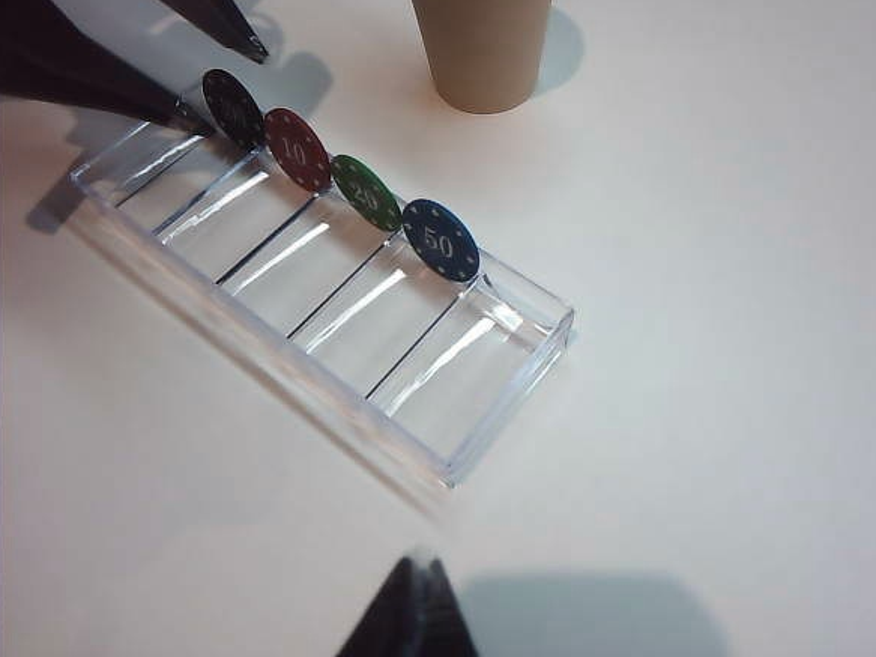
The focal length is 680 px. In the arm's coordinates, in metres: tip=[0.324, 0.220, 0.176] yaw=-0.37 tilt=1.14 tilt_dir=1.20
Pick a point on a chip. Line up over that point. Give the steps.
Chip: at (436, 232)
Going straight down, the gripper lands: below the image
Error right in the image: about -0.014 m
Error up in the image: about 0.145 m
Image right, in the arm's axes = (cos(yaw), sin(yaw)) = (cos(-0.37), sin(-0.37)) = (0.932, -0.362)
Image up, in the arm's axes = (-sin(yaw), cos(yaw)) = (0.362, 0.932)
Move = error right * image right + error up * image up = -0.014 * (0.932, -0.362) + 0.145 * (0.362, 0.932) = (0.039, 0.140) m
Goal = tip + move = (0.324, 0.220) + (0.039, 0.140) = (0.363, 0.360) m
Length of the move = sqrt(0.039^2 + 0.140^2) = 0.145 m
Already lined up (within 0.02 m)? 0.145 >= 0.02, so no
